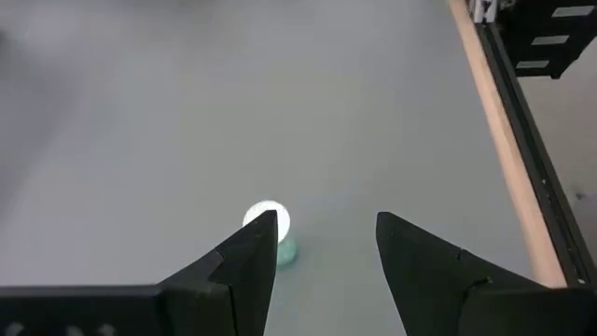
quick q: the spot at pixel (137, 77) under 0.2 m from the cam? nope
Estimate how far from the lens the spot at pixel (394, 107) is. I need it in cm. About 26.6 cm from the camera.
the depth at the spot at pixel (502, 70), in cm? About 27.5 cm from the camera.
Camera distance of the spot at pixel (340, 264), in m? Its depth is about 0.209 m.
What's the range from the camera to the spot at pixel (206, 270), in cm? Looks like 6.4 cm.
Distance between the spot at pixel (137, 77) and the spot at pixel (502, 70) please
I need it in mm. ~357 mm
